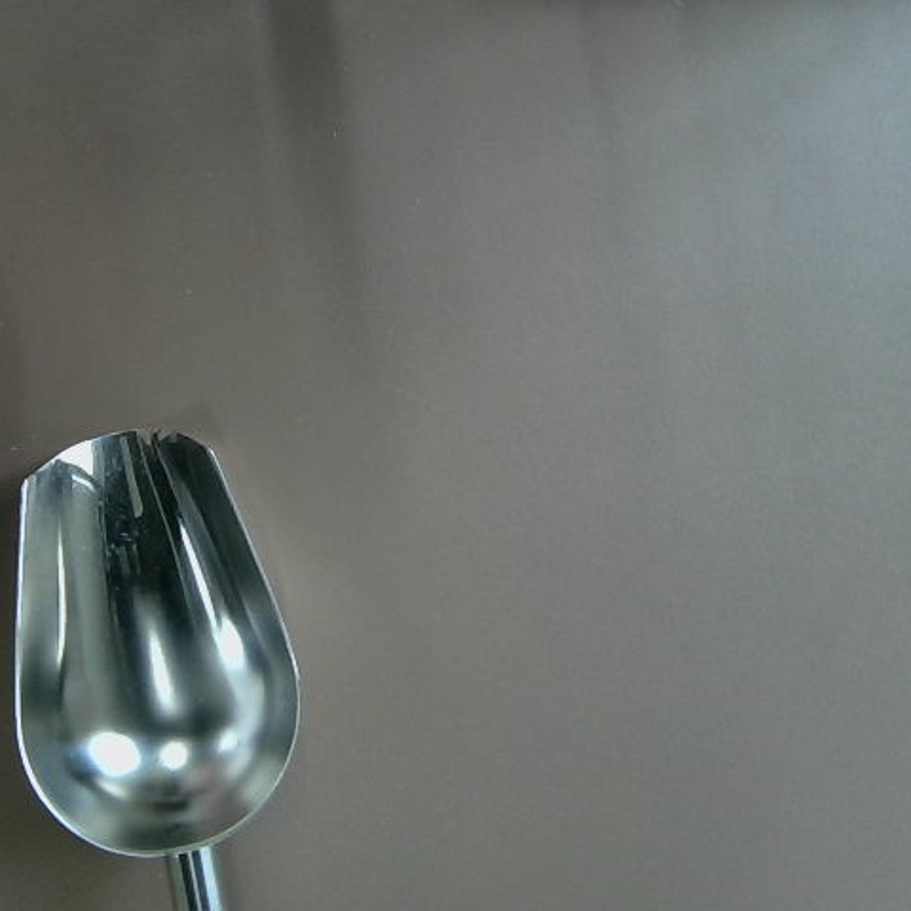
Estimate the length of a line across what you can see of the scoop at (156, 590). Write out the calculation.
Physical span ≈ 14.8 cm
Endpoints: (156, 431), (156, 856)
Span in the image = 856 - 431 = 425 px
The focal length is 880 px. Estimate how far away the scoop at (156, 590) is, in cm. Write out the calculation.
Depth = focal length × physical span / span in the image = 880 × 14.8 / 425 = 30.6 cm
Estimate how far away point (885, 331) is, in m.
0.367
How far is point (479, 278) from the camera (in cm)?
35.0
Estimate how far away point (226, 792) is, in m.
0.311
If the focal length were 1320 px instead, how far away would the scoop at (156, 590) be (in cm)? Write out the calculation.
Depth = focal length × physical span / span in the image = 1320 × 14.8 / 425 = 46.0 cm
